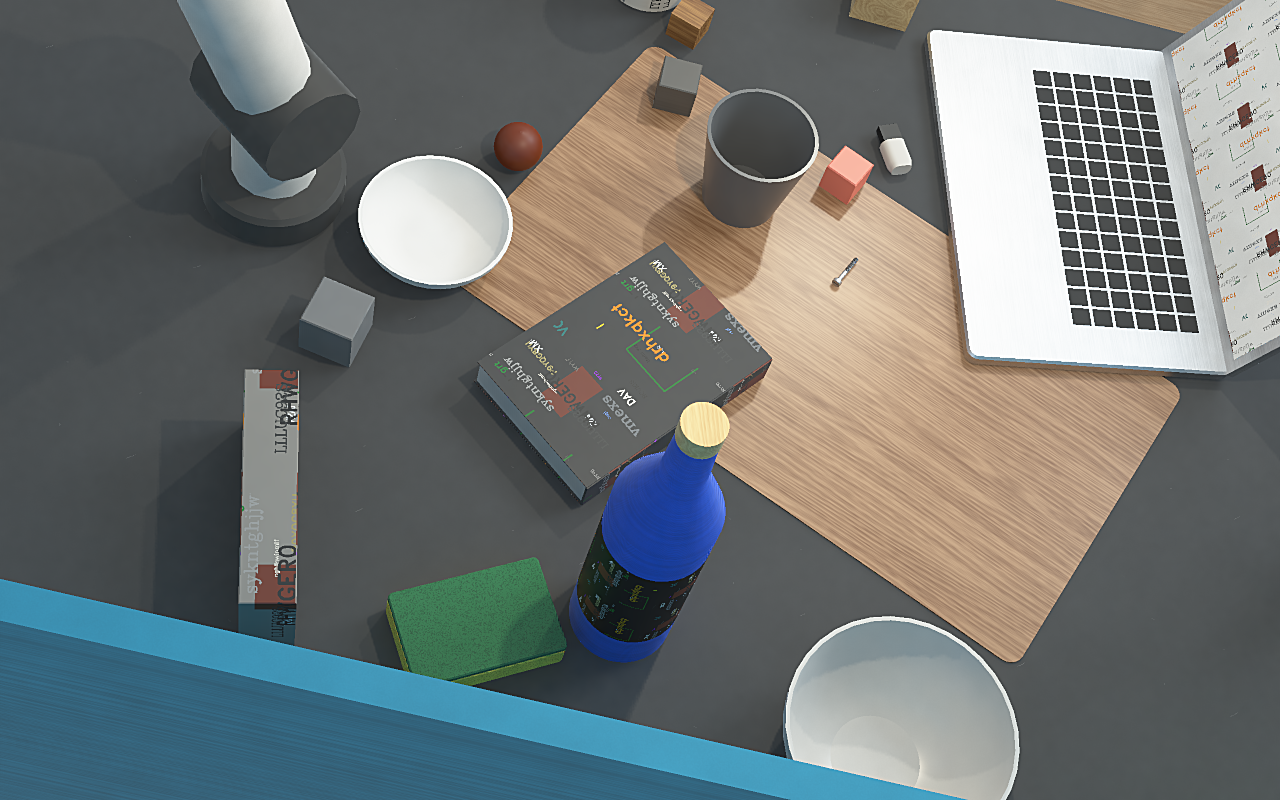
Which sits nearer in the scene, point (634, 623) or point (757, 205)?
point (634, 623)

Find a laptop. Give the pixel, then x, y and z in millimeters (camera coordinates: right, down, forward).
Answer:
[1115,197], at (411, -175, 1648)

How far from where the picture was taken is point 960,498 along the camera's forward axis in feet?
4.89

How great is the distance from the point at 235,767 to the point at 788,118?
757mm

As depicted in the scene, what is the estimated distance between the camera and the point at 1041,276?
1.59m

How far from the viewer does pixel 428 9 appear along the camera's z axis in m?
1.63

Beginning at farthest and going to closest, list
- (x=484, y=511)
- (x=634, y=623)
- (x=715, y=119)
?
(x=715, y=119), (x=484, y=511), (x=634, y=623)

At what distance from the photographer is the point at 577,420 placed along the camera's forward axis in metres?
1.43

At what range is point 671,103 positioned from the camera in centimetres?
161.0

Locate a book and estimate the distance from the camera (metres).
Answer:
[620, 370], 1.457 metres

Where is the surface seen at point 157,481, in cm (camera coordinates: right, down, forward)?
(-34.9, 5.9, 138.1)

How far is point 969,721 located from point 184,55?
82.0 centimetres

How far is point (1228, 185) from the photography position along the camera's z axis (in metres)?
1.63

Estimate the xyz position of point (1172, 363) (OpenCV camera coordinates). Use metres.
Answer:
(0.440, -0.030, 1.575)

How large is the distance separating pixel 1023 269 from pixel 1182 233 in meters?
0.16

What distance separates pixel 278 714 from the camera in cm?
93.7

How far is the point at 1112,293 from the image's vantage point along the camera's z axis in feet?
5.24

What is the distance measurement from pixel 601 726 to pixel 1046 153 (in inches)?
35.70

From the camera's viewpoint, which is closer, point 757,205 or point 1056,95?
point 757,205
